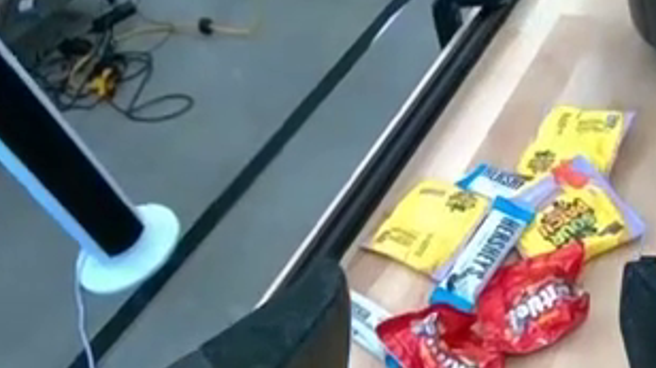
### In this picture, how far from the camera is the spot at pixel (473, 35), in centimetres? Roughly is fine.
65

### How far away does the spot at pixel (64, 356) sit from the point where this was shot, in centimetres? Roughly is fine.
180

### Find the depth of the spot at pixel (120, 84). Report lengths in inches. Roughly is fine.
105

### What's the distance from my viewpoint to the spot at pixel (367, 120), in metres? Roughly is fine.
2.01

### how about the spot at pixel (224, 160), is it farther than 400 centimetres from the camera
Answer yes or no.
No.

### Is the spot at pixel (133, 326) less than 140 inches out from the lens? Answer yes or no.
Yes.

